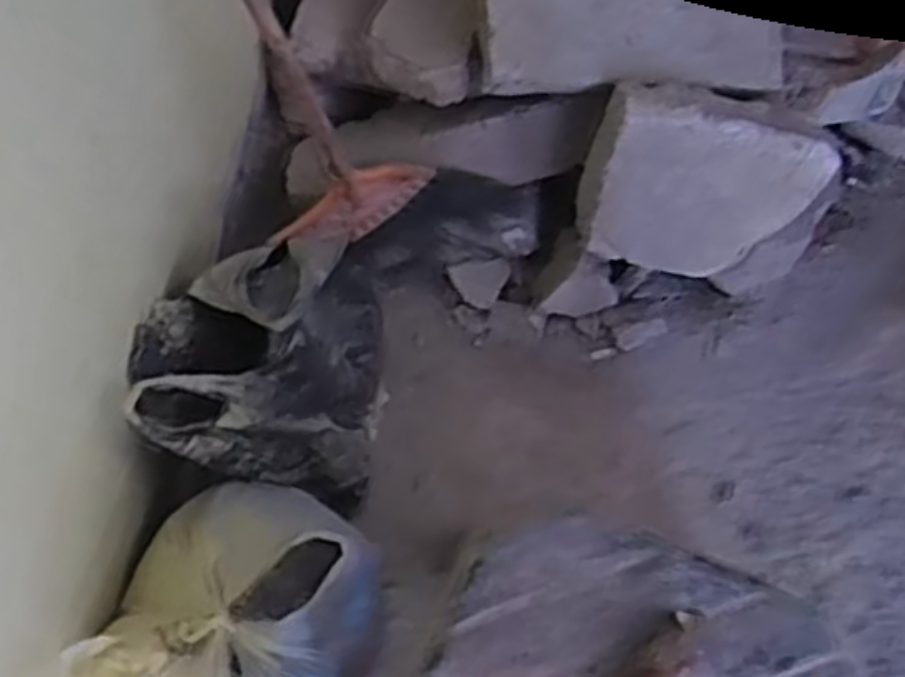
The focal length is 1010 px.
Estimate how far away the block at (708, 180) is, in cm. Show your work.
Edges: (583, 168), (841, 168)
Real span ≈ 29.7 cm
Span in the image = 841 - 583 = 258 px
Depth = focal length × real span / span in the image = 1010 × 29.7 / 258 = 116.3 cm
